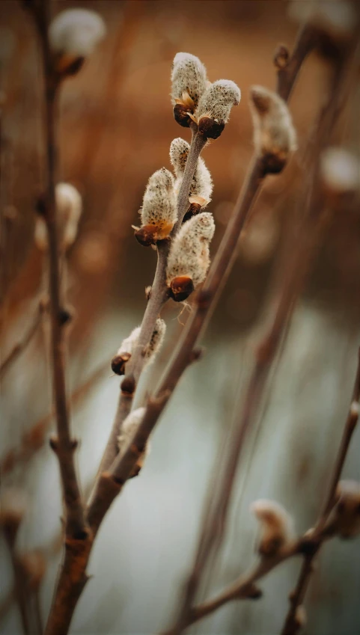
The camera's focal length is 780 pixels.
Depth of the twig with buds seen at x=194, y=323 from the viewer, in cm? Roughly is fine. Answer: 19
